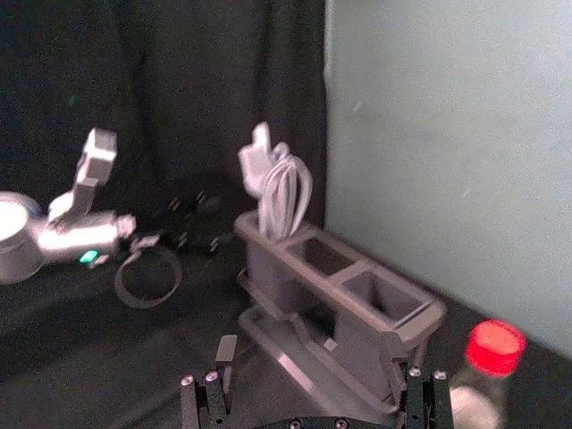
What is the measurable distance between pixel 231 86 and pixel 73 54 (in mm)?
350

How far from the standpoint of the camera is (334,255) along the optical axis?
0.356m

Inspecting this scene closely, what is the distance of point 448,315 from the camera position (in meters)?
0.503

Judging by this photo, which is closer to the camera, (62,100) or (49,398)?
(49,398)

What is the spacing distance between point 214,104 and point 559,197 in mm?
781

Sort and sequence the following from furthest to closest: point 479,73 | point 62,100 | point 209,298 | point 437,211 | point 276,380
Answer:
point 437,211 → point 62,100 → point 479,73 → point 209,298 → point 276,380

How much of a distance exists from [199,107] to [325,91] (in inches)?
13.36

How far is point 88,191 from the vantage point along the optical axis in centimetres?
38.9

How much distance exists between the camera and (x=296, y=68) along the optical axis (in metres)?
0.925

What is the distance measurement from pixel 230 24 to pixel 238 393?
2.599 feet

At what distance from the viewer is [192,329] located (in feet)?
1.556

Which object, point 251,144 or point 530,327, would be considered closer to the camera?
point 530,327

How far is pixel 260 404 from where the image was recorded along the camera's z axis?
378 millimetres

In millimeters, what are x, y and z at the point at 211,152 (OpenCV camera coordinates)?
(-204, -174, 971)

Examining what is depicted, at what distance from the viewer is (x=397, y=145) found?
86.5 cm

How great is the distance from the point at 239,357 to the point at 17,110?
667 mm

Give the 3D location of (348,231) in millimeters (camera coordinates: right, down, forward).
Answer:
(195, 49, 1094)

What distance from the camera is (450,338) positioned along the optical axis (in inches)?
18.36

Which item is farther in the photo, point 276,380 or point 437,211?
point 437,211

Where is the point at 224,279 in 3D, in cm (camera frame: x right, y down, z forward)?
(-9.8, 10.4, 57.0)

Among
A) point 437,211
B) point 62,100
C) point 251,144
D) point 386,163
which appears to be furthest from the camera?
point 251,144

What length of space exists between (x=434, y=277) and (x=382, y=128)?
1.331ft

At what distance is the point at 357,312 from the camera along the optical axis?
278 mm
